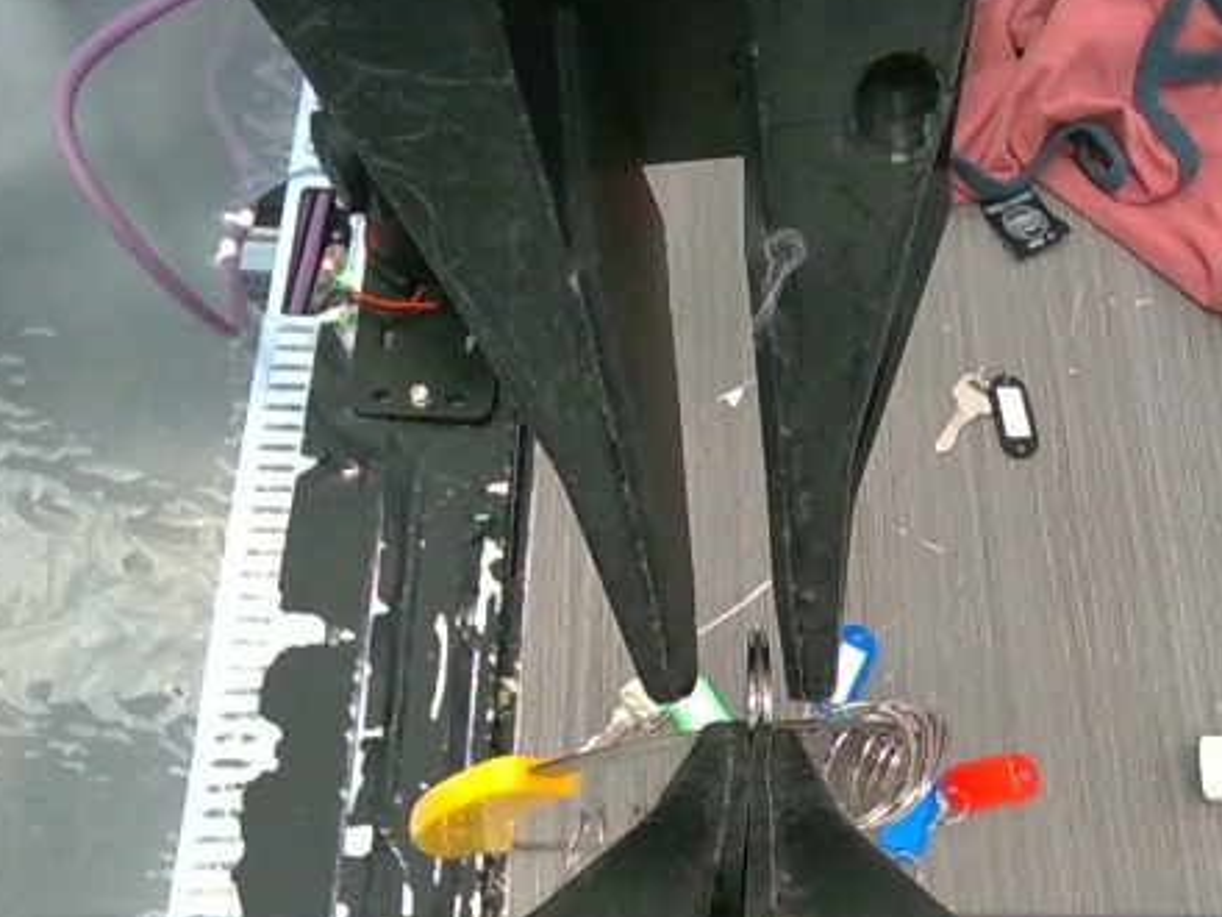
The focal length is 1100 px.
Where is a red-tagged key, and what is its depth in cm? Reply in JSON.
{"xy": [998, 782], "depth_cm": 50.7}
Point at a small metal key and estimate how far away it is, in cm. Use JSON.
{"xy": [967, 393], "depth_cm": 58.0}
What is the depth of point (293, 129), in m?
0.581
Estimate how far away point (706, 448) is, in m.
0.551
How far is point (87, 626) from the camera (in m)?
0.481
